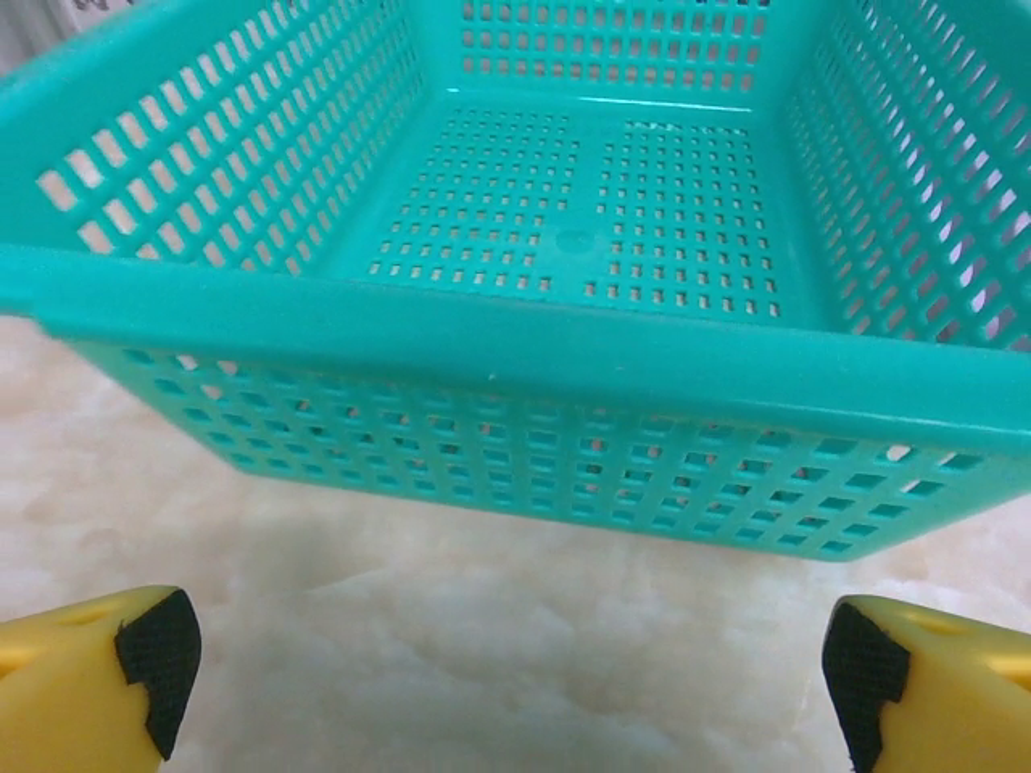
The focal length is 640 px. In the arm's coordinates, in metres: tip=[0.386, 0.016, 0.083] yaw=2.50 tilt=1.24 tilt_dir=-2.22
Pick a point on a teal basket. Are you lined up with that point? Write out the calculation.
Teal basket: at (670, 266)
Spot straight below the gripper: (503, 760)
Error right in the picture ≈ 0.068 m
Error up in the picture ≈ 0.182 m
Picture right, in the arm's axes = (cos(yaw), sin(yaw)) = (cos(2.50), sin(2.50)) = (-0.801, 0.598)
Picture up, in the arm's axes = (-sin(yaw), cos(yaw)) = (-0.598, -0.801)
Move = error right × picture right + error up × picture up = 0.068 × (-0.801, 0.598) + 0.182 × (-0.598, -0.801) = (-0.163, -0.105) m
Goal = tip + move = (0.386, 0.016) + (-0.163, -0.105) = (0.223, -0.089) m
Length of the move = √((-0.163)² + (-0.105)²) = 0.194 m
Lined up (within 0.02 m)? 0.194 ≥ 0.02, so no
